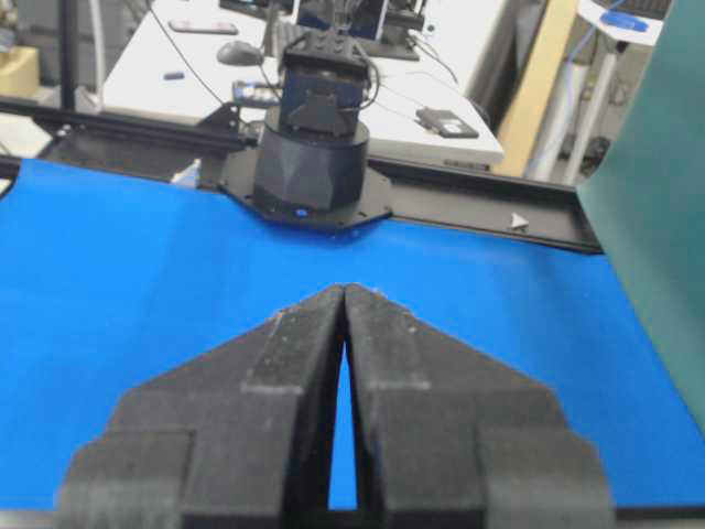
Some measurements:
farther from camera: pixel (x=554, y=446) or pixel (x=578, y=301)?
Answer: Pixel (x=578, y=301)
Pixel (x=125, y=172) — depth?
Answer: 32.9 inches
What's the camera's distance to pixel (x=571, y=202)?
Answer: 38.9 inches
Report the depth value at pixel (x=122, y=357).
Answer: 21.9 inches
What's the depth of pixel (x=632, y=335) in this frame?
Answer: 28.3 inches
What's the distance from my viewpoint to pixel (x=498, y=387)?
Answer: 3.7 inches
